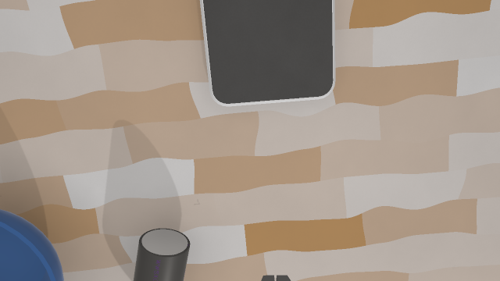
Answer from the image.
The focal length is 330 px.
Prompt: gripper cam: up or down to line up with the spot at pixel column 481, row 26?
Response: It has to go up to point at the spot at pixel column 481, row 26.

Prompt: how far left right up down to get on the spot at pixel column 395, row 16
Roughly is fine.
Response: 8 cm right and 10 cm up in the tool frame.

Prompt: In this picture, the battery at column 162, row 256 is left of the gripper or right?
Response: The answer is left.

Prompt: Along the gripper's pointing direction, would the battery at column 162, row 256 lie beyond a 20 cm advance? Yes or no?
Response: No

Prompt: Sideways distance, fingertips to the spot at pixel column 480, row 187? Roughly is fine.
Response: Just about 15 cm right.

